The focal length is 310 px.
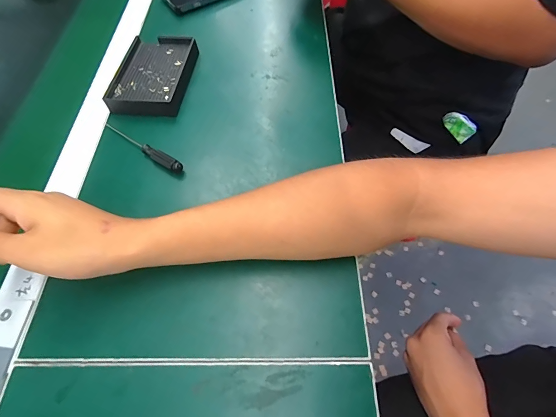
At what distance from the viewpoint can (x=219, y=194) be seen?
0.342 meters

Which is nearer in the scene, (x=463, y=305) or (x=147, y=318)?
(x=147, y=318)

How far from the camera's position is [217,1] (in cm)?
52.7

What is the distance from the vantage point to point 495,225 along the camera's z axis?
22.8cm

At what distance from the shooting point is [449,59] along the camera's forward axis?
0.469 meters

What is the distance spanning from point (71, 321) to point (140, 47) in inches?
14.70

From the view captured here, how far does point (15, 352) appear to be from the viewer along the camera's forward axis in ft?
0.873

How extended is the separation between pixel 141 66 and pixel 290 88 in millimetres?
210

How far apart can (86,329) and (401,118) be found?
54.5cm

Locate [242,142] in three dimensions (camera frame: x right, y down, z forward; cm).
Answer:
(-4.3, -8.0, 37.6)

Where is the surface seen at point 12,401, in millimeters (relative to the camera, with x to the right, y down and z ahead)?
(-214, 155, 250)

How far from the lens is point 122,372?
0.838 feet

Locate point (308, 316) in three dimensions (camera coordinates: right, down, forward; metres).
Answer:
(0.027, 0.095, 0.272)

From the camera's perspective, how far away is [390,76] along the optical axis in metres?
0.538

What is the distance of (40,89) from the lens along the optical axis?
62.31 inches

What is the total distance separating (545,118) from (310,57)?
1.466 meters

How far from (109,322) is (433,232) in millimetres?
298

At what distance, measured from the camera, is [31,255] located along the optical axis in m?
0.236

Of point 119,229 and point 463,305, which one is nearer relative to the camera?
point 119,229

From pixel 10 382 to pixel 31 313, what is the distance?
2.16 inches

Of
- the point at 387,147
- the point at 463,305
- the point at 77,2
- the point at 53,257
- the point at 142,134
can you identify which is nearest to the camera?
the point at 53,257

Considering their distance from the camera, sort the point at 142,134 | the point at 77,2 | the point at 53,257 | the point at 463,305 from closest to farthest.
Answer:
the point at 53,257 → the point at 142,134 → the point at 463,305 → the point at 77,2

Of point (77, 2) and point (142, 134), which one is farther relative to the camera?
point (77, 2)
